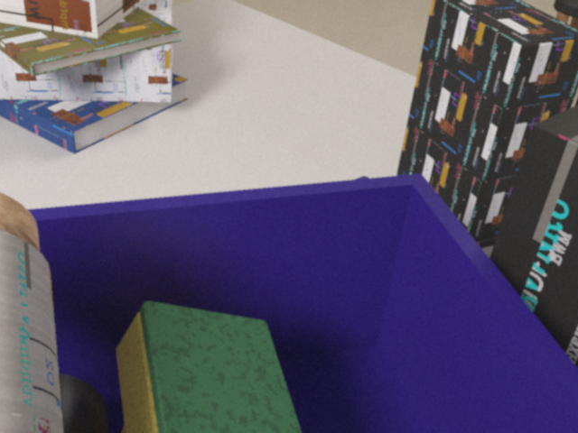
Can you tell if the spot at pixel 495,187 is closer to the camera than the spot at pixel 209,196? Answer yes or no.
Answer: No
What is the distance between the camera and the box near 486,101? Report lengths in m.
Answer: It's about 0.449 m away.
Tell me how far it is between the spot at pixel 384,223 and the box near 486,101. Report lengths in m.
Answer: Straight line: 0.140 m.
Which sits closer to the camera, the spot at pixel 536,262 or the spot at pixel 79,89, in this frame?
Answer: Should be the spot at pixel 536,262.
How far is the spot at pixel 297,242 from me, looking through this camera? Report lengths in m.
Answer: Around 0.353 m.
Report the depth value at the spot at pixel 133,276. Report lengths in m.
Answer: Depth: 0.336 m.
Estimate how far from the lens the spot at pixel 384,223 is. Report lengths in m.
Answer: It's about 0.362 m away.
